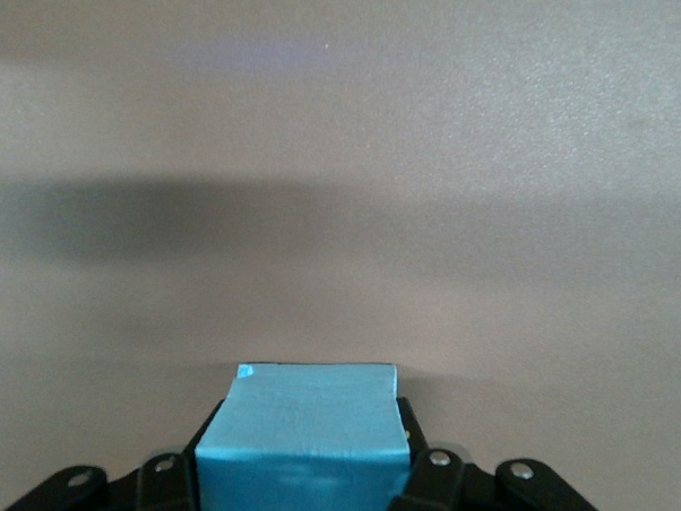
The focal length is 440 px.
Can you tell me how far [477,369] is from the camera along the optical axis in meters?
0.167

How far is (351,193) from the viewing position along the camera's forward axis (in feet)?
0.514

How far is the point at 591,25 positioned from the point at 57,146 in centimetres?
19.0

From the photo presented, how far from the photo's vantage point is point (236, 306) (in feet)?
0.554

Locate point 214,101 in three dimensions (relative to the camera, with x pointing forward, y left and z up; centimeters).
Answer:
(15.3, 4.4, 5.4)

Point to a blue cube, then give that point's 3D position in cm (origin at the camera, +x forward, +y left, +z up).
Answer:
(300,434), at (12.5, 1.1, -5.1)

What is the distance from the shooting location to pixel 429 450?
117mm

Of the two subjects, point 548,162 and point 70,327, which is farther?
point 70,327

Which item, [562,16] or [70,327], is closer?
[562,16]

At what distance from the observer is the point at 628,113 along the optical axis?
145mm

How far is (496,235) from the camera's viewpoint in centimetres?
15.7

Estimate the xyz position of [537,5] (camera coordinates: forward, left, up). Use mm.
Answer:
(140, -64, 81)

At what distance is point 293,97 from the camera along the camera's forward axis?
0.151 m

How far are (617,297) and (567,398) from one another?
4.3cm

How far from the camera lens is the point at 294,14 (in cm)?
14.6

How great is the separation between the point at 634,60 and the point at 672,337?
0.328 feet

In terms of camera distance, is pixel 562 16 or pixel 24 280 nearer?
pixel 562 16

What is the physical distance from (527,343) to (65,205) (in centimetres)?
18.2
